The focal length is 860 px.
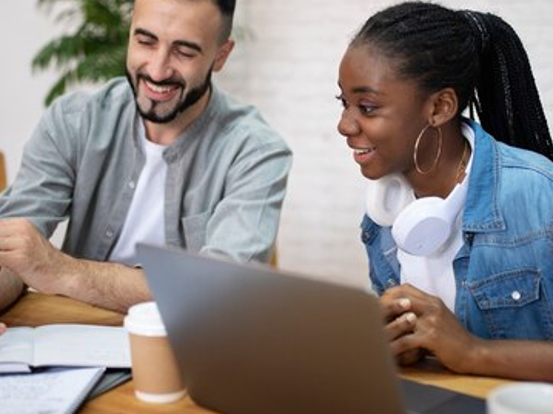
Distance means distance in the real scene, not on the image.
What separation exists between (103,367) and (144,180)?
82 centimetres

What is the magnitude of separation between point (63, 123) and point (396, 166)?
0.84 m

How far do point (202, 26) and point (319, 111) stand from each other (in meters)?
1.93

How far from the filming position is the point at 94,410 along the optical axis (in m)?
1.08

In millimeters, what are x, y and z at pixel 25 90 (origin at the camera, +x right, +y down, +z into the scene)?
(-1270, -593, 4379)

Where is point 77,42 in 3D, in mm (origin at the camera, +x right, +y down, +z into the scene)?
(-799, -663, 3468)

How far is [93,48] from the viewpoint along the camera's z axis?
3.47 meters

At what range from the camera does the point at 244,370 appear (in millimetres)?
975

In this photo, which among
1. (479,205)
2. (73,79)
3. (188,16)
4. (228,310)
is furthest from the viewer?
(73,79)

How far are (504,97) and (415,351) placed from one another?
56cm

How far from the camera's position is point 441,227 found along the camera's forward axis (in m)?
1.37

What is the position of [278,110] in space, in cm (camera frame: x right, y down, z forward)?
(1, -43, 385)

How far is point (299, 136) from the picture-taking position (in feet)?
12.5

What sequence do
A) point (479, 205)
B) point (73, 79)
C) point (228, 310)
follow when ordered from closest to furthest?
1. point (228, 310)
2. point (479, 205)
3. point (73, 79)

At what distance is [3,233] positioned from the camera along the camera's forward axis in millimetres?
1434

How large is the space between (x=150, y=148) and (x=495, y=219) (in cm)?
87

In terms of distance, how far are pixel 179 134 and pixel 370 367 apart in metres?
1.22

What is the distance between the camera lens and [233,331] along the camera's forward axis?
3.09 ft

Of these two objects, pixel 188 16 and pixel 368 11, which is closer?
pixel 188 16

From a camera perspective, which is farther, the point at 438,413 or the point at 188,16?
the point at 188,16

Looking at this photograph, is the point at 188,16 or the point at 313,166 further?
the point at 313,166

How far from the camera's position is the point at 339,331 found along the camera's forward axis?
0.82 meters

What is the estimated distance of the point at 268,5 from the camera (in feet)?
12.5
